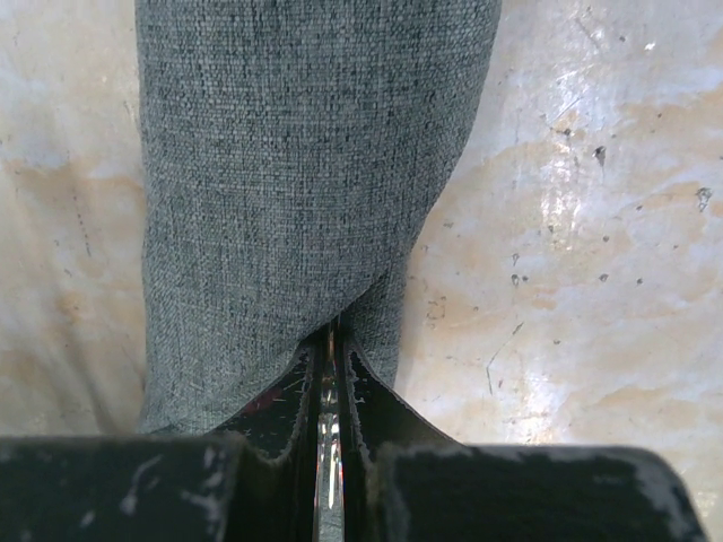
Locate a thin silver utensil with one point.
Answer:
[329, 419]

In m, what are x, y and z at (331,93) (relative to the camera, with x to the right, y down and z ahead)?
(-0.006, -0.037, 0.100)

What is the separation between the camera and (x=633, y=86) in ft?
0.40

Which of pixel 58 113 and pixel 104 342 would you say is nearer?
pixel 58 113

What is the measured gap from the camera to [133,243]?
0.16m

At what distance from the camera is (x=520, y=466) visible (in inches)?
1.28

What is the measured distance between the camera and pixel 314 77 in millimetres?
99

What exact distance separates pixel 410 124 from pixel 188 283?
69mm

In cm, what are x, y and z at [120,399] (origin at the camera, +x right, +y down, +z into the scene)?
(-10.0, 5.3, 19.8)

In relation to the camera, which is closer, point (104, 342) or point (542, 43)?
point (542, 43)

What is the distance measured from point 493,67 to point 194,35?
2.79 inches

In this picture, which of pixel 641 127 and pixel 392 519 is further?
pixel 641 127

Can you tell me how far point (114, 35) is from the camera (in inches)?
5.10

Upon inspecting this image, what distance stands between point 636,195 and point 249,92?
10.4 centimetres

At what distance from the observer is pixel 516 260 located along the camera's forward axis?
0.15m

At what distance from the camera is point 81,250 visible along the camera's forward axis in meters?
0.17

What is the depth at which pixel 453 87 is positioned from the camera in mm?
105

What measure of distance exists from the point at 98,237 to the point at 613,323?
0.17 metres
